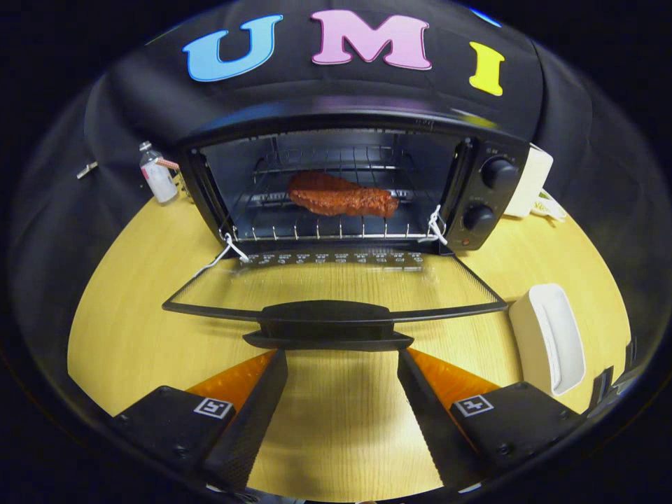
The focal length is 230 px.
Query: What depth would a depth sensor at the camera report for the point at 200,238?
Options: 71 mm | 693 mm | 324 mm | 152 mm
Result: 324 mm
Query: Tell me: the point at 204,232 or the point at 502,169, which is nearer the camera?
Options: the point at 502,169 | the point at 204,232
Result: the point at 502,169
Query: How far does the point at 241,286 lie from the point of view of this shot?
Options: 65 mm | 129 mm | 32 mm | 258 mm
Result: 258 mm
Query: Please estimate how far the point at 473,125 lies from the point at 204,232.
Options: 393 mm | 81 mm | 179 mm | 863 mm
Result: 393 mm
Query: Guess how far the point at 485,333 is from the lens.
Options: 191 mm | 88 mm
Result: 191 mm
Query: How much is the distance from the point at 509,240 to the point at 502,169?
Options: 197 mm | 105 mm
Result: 197 mm
